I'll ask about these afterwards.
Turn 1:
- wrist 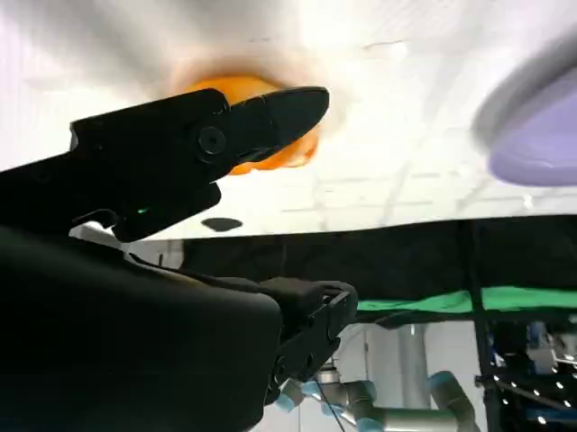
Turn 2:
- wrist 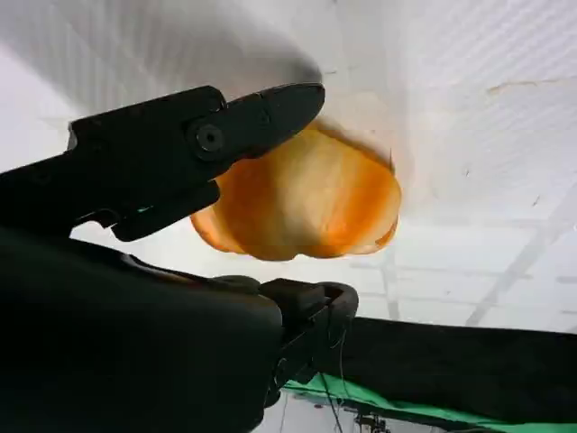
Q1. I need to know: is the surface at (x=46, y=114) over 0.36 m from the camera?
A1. No.

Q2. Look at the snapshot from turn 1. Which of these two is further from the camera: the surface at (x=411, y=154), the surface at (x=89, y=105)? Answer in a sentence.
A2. The farther one is the surface at (x=411, y=154).

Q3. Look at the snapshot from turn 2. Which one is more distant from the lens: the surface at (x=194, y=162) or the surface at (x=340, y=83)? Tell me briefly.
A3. Farther: the surface at (x=340, y=83)

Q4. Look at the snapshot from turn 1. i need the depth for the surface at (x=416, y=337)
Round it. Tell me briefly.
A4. Looks like 1.71 m.

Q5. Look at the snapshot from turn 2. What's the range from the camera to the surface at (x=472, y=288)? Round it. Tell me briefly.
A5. 0.30 m from the camera.

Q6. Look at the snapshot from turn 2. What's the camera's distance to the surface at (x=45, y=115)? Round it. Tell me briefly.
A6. Approximately 0.17 m.

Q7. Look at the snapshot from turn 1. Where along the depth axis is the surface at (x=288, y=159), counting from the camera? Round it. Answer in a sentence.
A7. It's about 0.22 m away.

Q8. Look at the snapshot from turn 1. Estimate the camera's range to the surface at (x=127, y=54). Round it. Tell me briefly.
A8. Close to 0.19 m.

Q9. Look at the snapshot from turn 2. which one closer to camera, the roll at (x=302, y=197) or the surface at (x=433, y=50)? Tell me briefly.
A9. Looks like the surface at (x=433, y=50).

